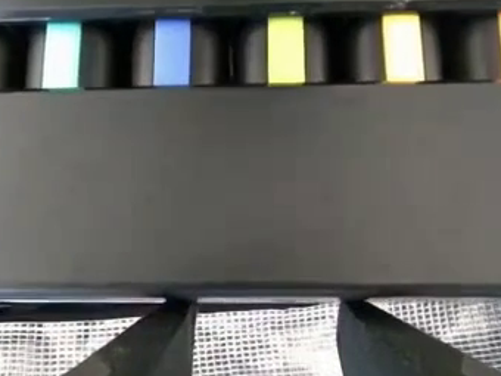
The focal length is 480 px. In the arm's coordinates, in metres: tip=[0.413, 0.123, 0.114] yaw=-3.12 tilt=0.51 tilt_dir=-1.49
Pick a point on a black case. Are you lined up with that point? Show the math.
Black case: at (447, 189)
Where the gripper would land: (270, 313)
Error right in the picture ≈ 0.029 m
Error up in the picture ≈ 0.022 m
Picture right, in the arm's axes = (cos(yaw), sin(yaw)) = (cos(-3.12), sin(-3.12)) = (-1.000, -0.022)
Picture up, in the arm's axes = (-sin(yaw), cos(yaw)) = (0.022, -1.000)
Move = error right · picture right + error up · picture up = 0.029 · (-1.000, -0.022) + 0.022 · (0.022, -1.000) = (-0.029, -0.023) m
Target = tip + move = (0.413, 0.123) + (-0.029, -0.023) = (0.384, 0.100) m
Distance to move = √((-0.029)² + (-0.023)²) = 0.037 m
Lined up (within 0.02 m)? 0.037 ≥ 0.02, so no
